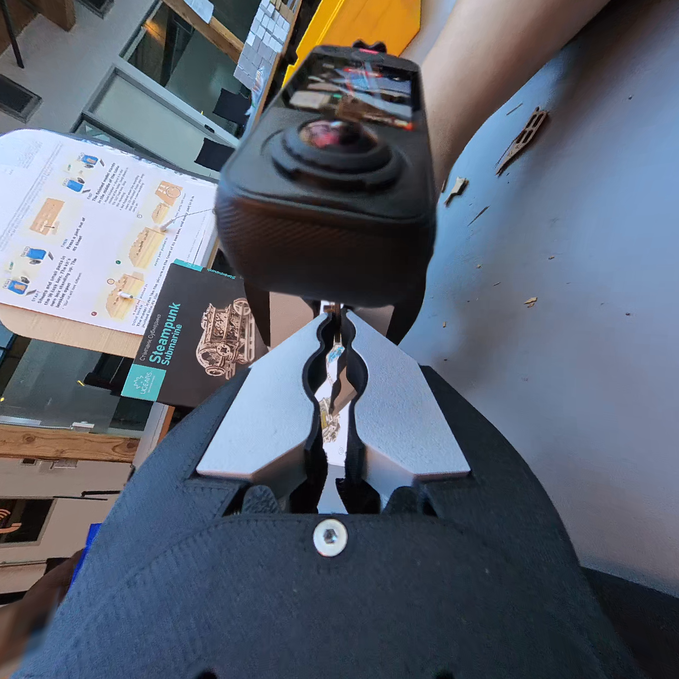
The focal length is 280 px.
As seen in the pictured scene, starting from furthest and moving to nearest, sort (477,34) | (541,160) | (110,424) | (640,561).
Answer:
(110,424), (541,160), (477,34), (640,561)

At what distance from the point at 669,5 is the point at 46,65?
582.4cm

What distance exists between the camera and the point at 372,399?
0.083m

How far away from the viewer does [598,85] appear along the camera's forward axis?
18.0 cm

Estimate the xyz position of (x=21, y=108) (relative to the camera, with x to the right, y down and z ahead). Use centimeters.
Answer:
(-357.4, -259.5, 320.4)

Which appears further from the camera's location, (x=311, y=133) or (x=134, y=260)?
(x=134, y=260)

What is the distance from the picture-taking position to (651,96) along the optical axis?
155 mm

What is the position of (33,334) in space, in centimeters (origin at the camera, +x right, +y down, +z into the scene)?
(-41.8, -0.7, 38.9)

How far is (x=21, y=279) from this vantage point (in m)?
0.396

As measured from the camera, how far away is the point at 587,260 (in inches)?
6.13

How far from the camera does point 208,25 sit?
10.998 ft

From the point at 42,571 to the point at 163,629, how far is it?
201.18 inches

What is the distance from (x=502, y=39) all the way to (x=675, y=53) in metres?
0.089

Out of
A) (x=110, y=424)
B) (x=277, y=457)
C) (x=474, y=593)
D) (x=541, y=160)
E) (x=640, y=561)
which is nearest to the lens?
(x=474, y=593)

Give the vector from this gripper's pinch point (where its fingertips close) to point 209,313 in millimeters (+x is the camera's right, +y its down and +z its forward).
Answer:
(-186, -22, 256)

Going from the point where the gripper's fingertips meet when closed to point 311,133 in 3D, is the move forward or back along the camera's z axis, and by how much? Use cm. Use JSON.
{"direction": "back", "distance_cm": 8.5}

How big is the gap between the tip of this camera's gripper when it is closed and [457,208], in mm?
167

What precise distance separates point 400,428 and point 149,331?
1.330 ft

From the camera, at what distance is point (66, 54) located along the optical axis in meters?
3.555

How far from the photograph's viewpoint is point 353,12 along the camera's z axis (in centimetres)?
38.2

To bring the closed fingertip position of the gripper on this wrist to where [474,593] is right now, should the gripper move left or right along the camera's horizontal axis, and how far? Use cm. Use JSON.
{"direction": "right", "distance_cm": 2.1}

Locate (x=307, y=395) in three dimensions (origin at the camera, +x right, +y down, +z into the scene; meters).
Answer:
(-0.010, 0.017, 0.085)

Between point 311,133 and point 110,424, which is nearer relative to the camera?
point 311,133

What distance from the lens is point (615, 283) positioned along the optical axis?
0.143 m

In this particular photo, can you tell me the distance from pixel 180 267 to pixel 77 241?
6.77 inches

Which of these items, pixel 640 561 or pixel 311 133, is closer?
pixel 311 133

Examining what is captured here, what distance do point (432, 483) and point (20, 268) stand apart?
590 millimetres
